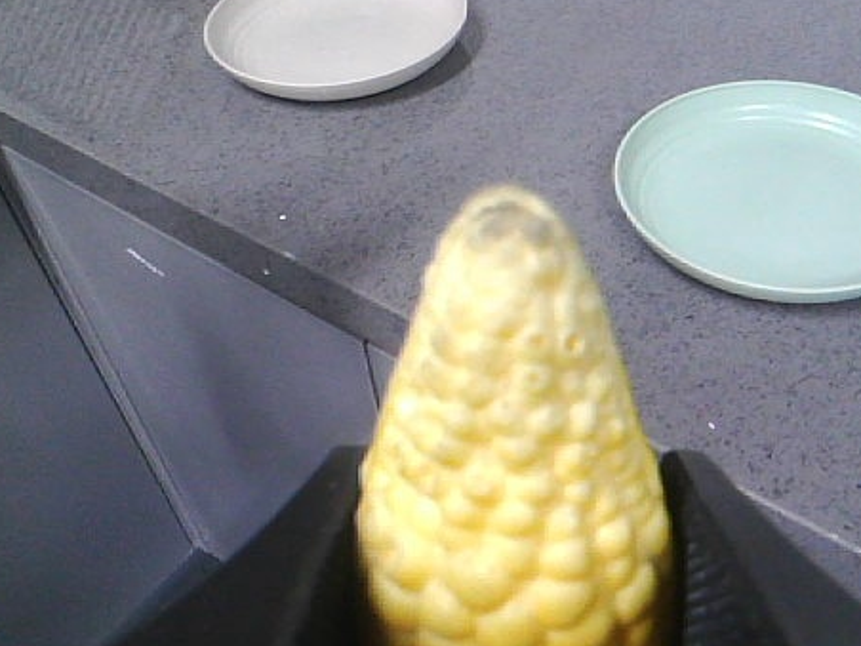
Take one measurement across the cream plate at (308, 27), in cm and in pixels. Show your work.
Real size ≈ 19.6 cm
Edges: (204, 27), (461, 27)
Size in the image = 461 - 204 = 257 px
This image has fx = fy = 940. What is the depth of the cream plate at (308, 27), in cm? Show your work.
Distance from the camera = focal length · real size / size in the image = 940 · 19.6 / 257 = 71.7 cm
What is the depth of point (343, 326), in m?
0.577
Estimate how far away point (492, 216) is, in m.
0.093
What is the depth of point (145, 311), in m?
0.804
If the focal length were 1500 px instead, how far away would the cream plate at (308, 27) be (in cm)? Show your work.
Distance from the camera = focal length · real size / size in the image = 1500 · 19.6 / 257 = 114.4 cm
